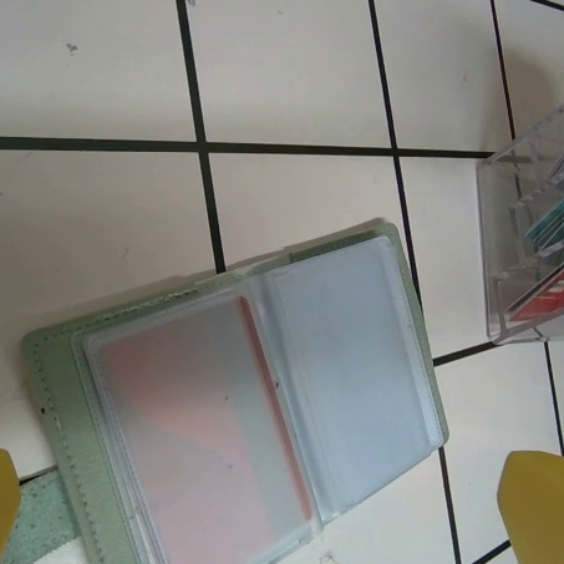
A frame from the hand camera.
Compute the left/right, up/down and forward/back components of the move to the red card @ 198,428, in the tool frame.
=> 19 millimetres left, then 40 millimetres down, then 58 millimetres forward
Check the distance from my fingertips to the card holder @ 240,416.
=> Approx. 79 millimetres
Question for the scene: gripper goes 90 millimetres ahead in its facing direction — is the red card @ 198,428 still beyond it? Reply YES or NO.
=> NO
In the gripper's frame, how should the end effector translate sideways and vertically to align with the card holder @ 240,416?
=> 6 millimetres left, then 42 millimetres down
